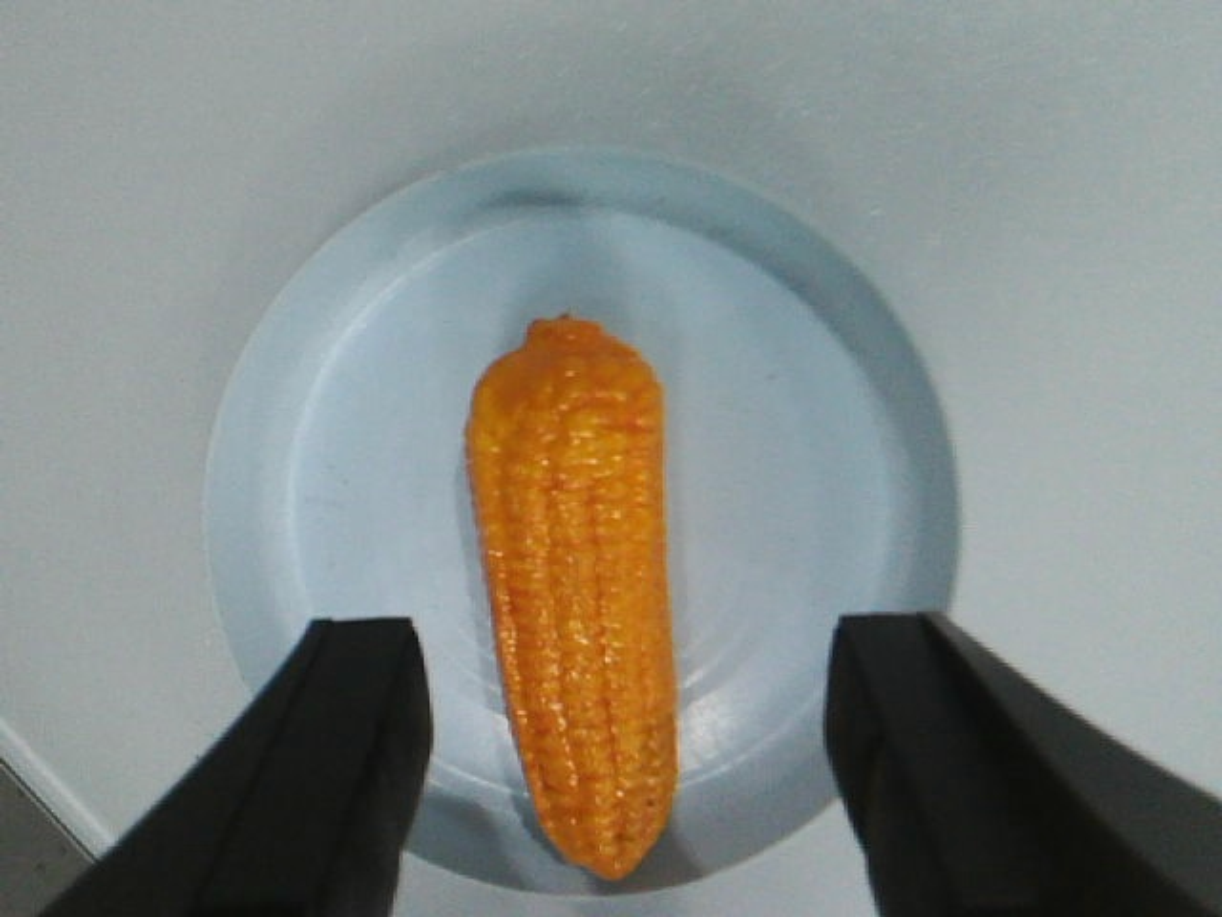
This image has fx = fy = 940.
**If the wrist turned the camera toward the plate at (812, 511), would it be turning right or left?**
right

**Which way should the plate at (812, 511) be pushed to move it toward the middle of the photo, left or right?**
left

